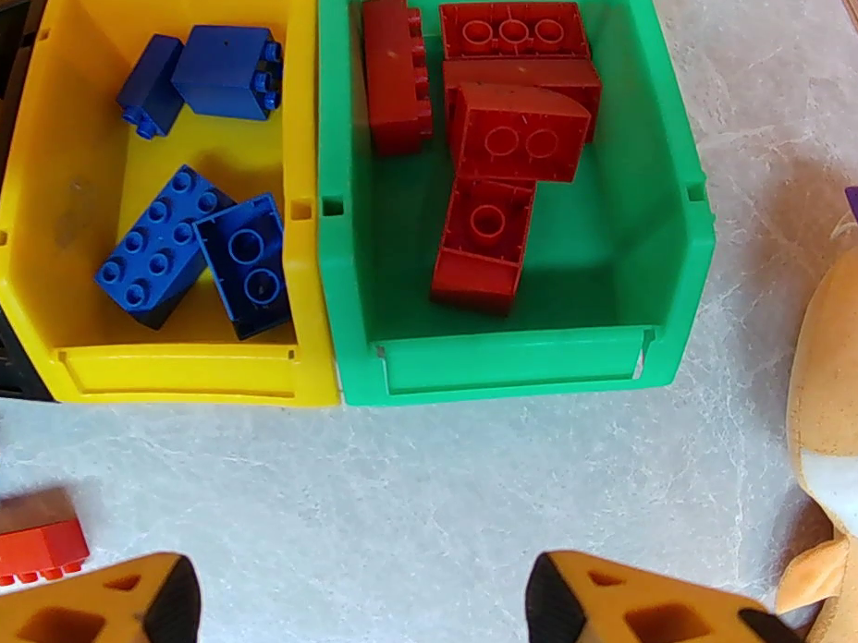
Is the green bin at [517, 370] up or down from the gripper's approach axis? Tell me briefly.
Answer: Move the gripper down.
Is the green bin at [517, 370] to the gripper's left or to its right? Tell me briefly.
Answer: Pretty sure it's right.
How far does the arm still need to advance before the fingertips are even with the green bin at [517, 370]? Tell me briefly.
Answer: Looks like 4.2 inches.
